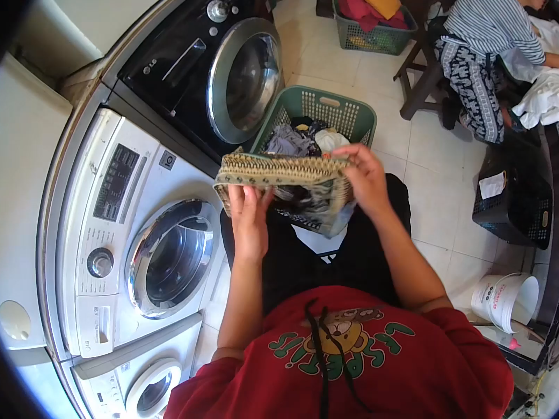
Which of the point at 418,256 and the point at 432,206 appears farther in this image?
the point at 432,206

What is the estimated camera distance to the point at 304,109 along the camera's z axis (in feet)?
3.084

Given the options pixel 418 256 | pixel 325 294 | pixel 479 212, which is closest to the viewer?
pixel 418 256

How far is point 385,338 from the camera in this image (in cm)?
18.9

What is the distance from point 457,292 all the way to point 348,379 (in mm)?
1202

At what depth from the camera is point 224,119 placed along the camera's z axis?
2.056 feet

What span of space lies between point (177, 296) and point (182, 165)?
43.5cm

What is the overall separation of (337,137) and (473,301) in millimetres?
1198

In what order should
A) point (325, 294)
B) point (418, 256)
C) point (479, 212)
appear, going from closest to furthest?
point (418, 256) < point (325, 294) < point (479, 212)

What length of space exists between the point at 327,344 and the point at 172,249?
658 millimetres

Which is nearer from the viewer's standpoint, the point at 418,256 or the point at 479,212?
the point at 418,256

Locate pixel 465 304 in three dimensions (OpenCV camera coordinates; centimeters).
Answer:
(105.8, 58.2, 81.1)

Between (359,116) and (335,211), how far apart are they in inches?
25.98

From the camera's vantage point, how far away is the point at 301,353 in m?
0.200

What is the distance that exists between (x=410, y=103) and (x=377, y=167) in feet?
3.200

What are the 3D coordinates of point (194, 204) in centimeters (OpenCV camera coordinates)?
(-28.1, -1.4, 67.7)

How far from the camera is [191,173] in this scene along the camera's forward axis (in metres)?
0.593

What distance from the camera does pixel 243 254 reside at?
297 millimetres

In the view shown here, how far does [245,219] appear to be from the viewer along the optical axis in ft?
0.921

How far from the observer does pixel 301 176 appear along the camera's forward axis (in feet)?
0.937

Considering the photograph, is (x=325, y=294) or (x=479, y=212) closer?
(x=325, y=294)

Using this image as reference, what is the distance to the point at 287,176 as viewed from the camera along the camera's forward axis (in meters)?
0.287

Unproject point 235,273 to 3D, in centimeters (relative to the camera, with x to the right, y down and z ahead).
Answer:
(-6.6, 9.6, 30.8)
